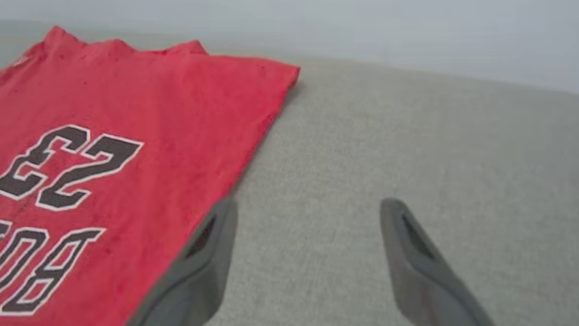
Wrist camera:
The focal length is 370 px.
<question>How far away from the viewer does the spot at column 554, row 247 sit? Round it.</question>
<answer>About 9 in from the camera.</answer>
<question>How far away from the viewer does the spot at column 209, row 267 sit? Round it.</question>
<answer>About 3 in from the camera.</answer>
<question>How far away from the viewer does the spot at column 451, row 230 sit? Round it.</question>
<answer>About 9 in from the camera.</answer>
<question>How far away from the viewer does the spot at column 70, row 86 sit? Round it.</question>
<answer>About 15 in from the camera.</answer>
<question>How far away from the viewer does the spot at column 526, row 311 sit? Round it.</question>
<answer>About 8 in from the camera.</answer>
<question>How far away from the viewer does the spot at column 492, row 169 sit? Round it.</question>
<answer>About 11 in from the camera.</answer>
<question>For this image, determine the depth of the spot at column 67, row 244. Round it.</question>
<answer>The spot at column 67, row 244 sits about 10 in away.</answer>
